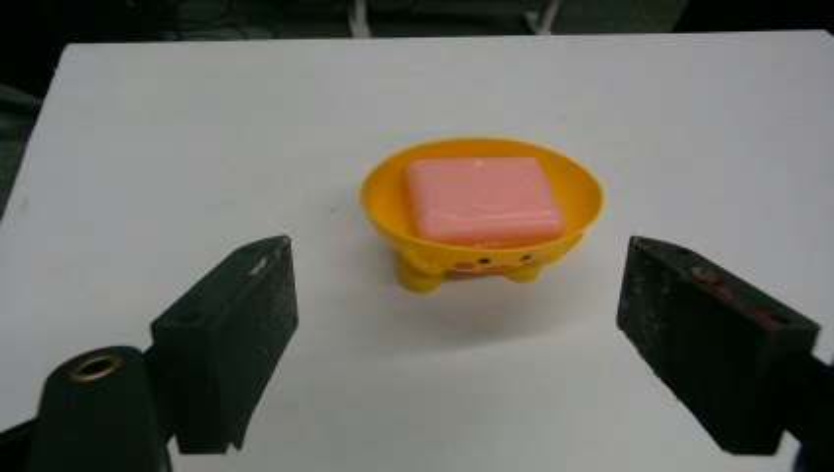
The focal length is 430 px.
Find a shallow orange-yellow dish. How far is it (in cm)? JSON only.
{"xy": [429, 260], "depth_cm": 20.3}
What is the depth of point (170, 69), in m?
0.326
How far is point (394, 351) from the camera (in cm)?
21.9
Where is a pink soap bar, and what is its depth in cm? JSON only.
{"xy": [484, 203], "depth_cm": 21.1}
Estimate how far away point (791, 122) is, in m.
0.396
